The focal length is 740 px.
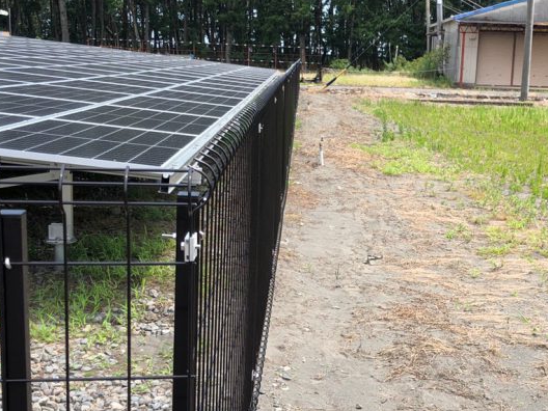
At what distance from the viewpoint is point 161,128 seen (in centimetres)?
550

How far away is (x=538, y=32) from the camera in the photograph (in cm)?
3573

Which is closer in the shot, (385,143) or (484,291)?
(484,291)

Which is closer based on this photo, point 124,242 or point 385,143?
point 124,242

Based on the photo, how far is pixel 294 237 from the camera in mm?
7881

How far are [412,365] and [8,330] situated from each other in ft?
10.9

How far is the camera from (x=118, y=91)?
795cm

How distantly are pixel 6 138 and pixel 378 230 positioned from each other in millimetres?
4610

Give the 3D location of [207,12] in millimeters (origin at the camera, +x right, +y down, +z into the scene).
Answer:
(-5585, -16361, 64042)

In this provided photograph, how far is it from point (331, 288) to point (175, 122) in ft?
6.13

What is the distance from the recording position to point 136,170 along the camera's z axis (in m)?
3.60

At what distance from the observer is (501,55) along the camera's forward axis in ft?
117

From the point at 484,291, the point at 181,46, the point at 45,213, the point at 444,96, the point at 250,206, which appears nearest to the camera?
the point at 250,206

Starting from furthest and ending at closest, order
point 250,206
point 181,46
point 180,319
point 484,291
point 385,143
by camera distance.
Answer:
point 181,46
point 385,143
point 484,291
point 250,206
point 180,319

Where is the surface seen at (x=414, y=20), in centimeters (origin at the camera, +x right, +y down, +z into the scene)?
(1132, -1491, 5884)

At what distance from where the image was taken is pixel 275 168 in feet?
20.3

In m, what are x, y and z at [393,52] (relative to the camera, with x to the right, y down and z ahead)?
(9.60, -12.25, 58.64)

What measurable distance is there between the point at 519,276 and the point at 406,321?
152cm

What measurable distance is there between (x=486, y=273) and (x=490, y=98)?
2129 cm

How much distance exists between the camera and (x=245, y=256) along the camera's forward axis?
3.37 metres

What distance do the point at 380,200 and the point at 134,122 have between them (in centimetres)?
480

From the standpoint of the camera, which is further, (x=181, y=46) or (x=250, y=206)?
(x=181, y=46)

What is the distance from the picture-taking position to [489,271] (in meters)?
6.54
